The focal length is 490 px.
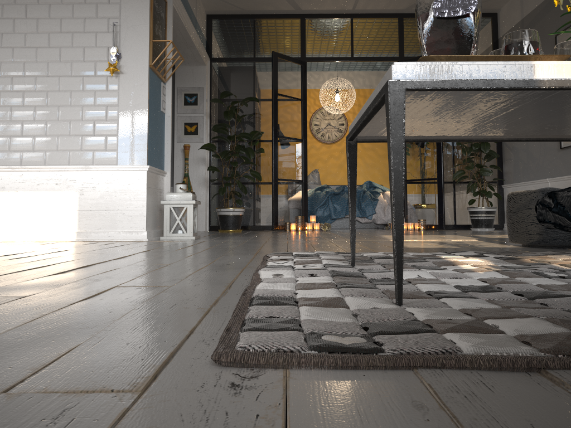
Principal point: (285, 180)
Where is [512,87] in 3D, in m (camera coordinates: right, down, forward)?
(0.46, -0.19, 1.00)

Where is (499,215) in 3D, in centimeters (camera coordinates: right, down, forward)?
(288, 48, 664)

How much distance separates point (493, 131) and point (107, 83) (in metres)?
3.23

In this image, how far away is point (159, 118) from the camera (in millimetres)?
4308

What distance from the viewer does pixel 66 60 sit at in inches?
156

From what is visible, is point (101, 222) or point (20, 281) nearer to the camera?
point (20, 281)

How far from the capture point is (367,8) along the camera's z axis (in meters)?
6.68

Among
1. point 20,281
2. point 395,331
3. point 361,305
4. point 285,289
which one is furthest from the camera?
point 20,281

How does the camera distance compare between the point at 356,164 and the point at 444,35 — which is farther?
the point at 356,164

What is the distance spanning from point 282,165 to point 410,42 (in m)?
2.51

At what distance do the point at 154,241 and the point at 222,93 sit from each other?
303cm

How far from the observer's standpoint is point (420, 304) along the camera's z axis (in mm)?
984

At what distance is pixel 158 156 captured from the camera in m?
4.27

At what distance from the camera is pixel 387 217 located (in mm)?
6994

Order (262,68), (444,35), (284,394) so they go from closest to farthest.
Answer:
1. (284,394)
2. (444,35)
3. (262,68)

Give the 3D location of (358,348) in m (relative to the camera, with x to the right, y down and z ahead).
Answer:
(0.10, 0.22, 0.65)

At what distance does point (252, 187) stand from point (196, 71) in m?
1.74

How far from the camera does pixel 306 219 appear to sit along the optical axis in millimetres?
6633

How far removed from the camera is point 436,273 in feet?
4.75

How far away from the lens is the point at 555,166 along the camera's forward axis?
5.38m

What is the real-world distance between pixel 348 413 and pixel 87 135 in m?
3.85

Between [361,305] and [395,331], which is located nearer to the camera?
[395,331]

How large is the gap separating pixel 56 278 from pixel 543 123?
60.7 inches
